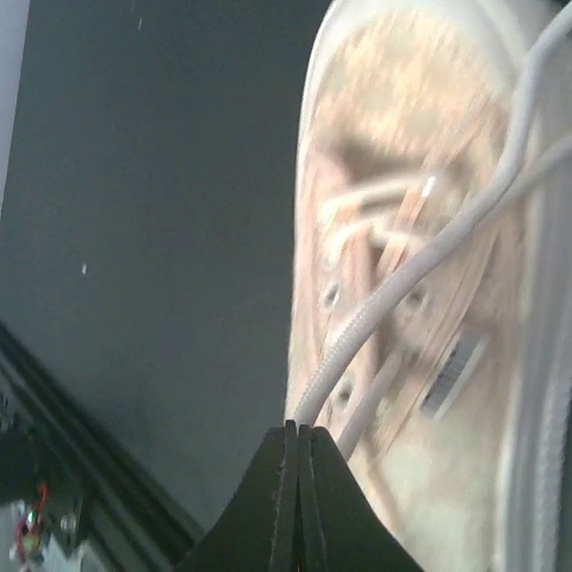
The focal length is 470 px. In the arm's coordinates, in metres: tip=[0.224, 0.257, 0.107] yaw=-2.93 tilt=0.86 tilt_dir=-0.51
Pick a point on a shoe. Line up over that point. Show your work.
Shoe: at (454, 163)
Where the gripper would land: (424, 410)
Gap right in the image ~ 0.013 m
Gap up in the image ~ 0.071 m
Image right, in the arm's axes = (cos(yaw), sin(yaw)) = (cos(-2.93), sin(-2.93)) = (-0.978, -0.210)
Image up, in the arm's axes = (-sin(yaw), cos(yaw)) = (0.210, -0.978)
Move = gap right * image right + gap up * image up = 0.013 * (-0.978, -0.210) + 0.071 * (0.210, -0.978) = (0.002, -0.072) m
Goal = tip + move = (0.224, 0.257) + (0.002, -0.072) = (0.226, 0.185) m
Distance to move = sqrt(0.002**2 + (-0.072)**2) = 0.072 m
Lined up before moving (within 0.02 m)? 0.072 >= 0.02, so no
